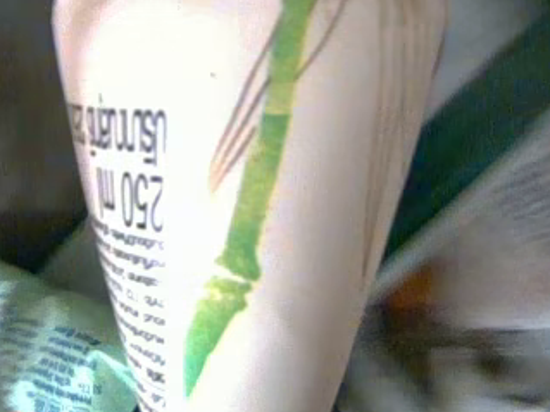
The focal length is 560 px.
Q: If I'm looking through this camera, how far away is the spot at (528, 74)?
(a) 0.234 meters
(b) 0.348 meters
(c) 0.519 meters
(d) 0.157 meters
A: d
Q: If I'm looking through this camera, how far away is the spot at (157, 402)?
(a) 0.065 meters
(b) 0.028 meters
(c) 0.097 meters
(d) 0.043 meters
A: a
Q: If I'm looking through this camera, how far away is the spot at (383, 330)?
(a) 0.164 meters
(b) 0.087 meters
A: a
